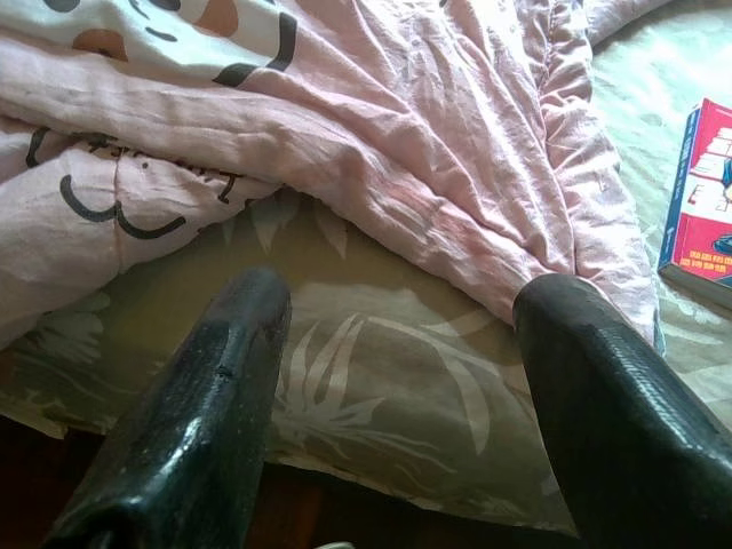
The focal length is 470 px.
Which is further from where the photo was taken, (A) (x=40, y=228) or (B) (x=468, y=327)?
(B) (x=468, y=327)

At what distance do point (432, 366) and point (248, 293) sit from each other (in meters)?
0.17

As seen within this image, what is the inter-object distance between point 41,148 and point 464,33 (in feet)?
0.85

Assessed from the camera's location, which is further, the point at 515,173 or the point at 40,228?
the point at 515,173

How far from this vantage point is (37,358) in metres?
0.28

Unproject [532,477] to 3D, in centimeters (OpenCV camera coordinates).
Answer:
(9.0, 11.0, 25.2)

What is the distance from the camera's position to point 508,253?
234 millimetres

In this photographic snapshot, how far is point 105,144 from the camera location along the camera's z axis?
0.21m

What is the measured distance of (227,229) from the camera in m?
0.24

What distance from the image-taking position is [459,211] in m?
0.24

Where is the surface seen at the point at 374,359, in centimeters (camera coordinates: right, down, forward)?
(0.3, 4.2, 23.8)

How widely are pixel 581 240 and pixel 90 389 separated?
0.31 meters

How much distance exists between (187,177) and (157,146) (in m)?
0.02

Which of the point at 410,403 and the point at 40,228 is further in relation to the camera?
the point at 410,403

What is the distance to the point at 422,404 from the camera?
24.0 centimetres

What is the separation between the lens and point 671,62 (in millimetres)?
388

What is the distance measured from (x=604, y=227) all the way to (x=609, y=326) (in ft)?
0.68

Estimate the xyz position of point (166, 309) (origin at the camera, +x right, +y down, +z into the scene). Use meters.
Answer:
(-0.103, 0.016, 0.233)

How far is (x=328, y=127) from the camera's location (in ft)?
0.73

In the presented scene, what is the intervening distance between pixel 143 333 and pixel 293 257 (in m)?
0.09

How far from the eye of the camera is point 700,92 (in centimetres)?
37.4
